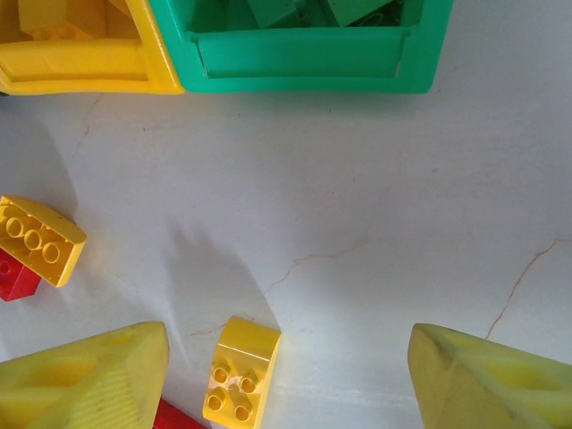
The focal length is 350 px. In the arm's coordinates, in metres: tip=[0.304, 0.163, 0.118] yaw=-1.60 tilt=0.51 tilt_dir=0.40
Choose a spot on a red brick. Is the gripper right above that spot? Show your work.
Red brick: at (16, 275)
Where the gripper would land: (330, 274)
Error right in the picture: about -0.198 m
Error up in the picture: about -0.007 m
Picture right, in the arm's axes = (cos(yaw), sin(yaw)) = (cos(-1.60), sin(-1.60)) = (-0.029, -1.000)
Picture up, in the arm's axes = (-sin(yaw), cos(yaw)) = (1.000, -0.029)
Move = error right * picture right + error up * picture up = -0.198 * (-0.029, -1.000) + (-0.007) * (1.000, -0.029) = (-0.001, 0.198) m
New position = tip + move = (0.304, 0.163) + (-0.001, 0.198) = (0.303, 0.361) m
Distance to move = sqrt((-0.001)^2 + 0.198^2) = 0.198 m
Lined up (within 0.02 m)? 0.198 >= 0.02, so no
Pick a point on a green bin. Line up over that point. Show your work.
Green bin: at (304, 63)
Where the gripper would land: (330, 274)
Error right in the picture: about -0.008 m
Error up in the picture: about 0.101 m
Picture right, in the arm's axes = (cos(yaw), sin(yaw)) = (cos(-1.60), sin(-1.60)) = (-0.029, -1.000)
Picture up, in the arm's axes = (-sin(yaw), cos(yaw)) = (1.000, -0.029)
Move = error right * picture right + error up * picture up = -0.008 * (-0.029, -1.000) + 0.101 * (1.000, -0.029) = (0.101, 0.005) m
New position = tip + move = (0.304, 0.163) + (0.101, 0.005) = (0.405, 0.168) m
Distance to move = sqrt(0.101^2 + 0.005^2) = 0.101 m
Lined up before moving (within 0.02 m)? 0.101 >= 0.02, so no
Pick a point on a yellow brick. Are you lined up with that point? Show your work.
Yellow brick: at (242, 371)
Where the gripper would land: (330, 274)
Error right in the picture: about -0.045 m
Error up in the picture: about -0.051 m
Picture right, in the arm's axes = (cos(yaw), sin(yaw)) = (cos(-1.60), sin(-1.60)) = (-0.029, -1.000)
Picture up, in the arm's axes = (-sin(yaw), cos(yaw)) = (1.000, -0.029)
Move = error right * picture right + error up * picture up = -0.045 * (-0.029, -1.000) + (-0.051) * (1.000, -0.029) = (-0.050, 0.046) m
New position = tip + move = (0.304, 0.163) + (-0.050, 0.046) = (0.254, 0.209) m
Distance to move = sqrt((-0.050)^2 + 0.046^2) = 0.068 m
Lined up (within 0.02 m)? 0.068 >= 0.02, so no
